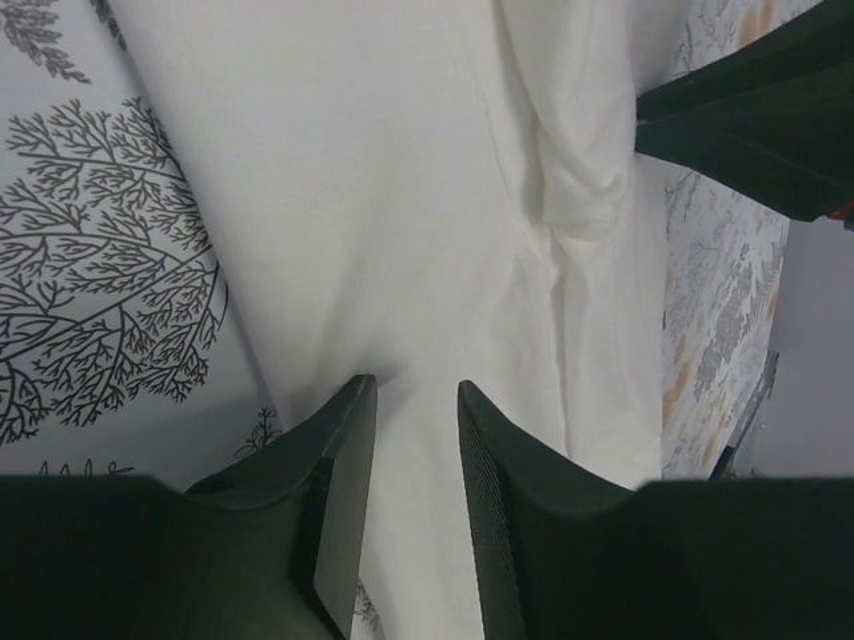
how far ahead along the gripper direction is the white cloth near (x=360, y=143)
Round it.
about 0.03 m

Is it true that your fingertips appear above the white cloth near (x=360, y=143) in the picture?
no

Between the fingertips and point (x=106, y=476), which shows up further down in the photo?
point (x=106, y=476)

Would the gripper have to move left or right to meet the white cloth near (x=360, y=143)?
left

